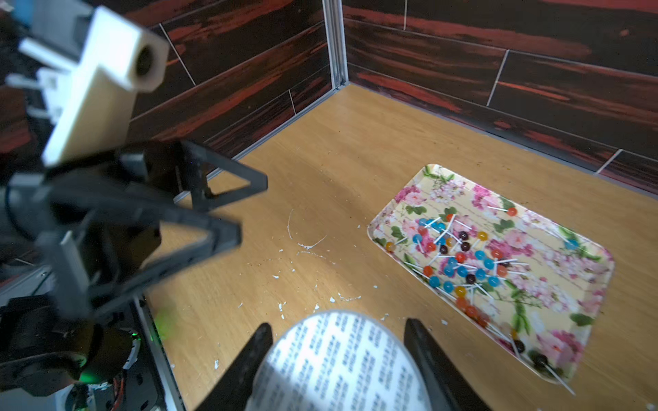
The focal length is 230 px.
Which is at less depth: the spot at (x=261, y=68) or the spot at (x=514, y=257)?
The spot at (x=514, y=257).
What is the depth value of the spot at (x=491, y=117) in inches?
20.1 inches.
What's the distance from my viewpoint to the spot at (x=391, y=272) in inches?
14.6 inches.
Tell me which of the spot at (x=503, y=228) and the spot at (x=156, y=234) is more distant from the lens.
The spot at (x=503, y=228).
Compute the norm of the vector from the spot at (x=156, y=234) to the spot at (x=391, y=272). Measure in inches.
12.4 inches.
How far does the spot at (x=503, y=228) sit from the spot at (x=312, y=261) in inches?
12.7 inches.
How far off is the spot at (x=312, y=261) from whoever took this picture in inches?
15.8 inches.
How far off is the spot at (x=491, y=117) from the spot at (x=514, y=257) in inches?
12.1 inches.
